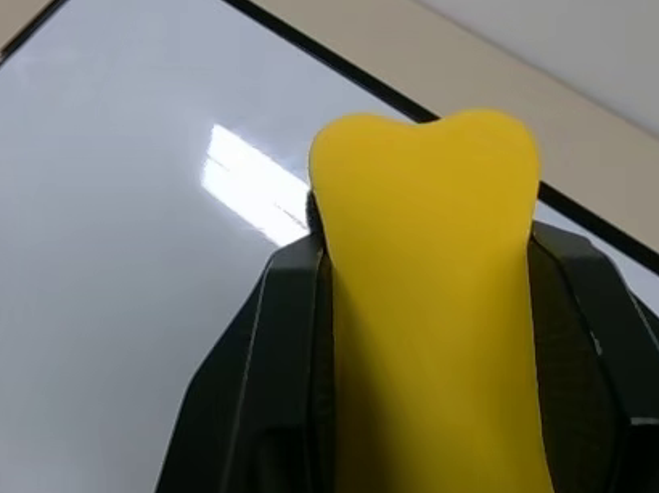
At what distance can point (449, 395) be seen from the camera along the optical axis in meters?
0.085

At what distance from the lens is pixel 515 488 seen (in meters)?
0.082

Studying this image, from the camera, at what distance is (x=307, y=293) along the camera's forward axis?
7.8 cm

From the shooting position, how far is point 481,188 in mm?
97

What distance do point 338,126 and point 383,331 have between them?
38 mm

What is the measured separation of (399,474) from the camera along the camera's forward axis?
0.273 feet

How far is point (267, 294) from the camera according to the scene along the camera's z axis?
7.9 centimetres

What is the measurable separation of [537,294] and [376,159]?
3.2 centimetres

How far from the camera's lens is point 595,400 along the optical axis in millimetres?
66

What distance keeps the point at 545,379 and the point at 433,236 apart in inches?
0.99

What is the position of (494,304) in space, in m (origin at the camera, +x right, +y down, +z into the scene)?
(0.023, 0.008, 0.090)

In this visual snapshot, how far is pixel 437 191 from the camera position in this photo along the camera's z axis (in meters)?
0.097

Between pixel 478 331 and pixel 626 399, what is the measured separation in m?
0.028

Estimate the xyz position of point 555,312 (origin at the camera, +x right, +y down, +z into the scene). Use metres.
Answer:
(0.028, 0.008, 0.079)

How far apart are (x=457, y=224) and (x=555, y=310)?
0.069ft

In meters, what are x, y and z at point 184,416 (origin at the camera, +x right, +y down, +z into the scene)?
(-0.015, 0.017, 0.067)

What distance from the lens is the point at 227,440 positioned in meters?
0.063

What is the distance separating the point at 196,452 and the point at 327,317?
25mm
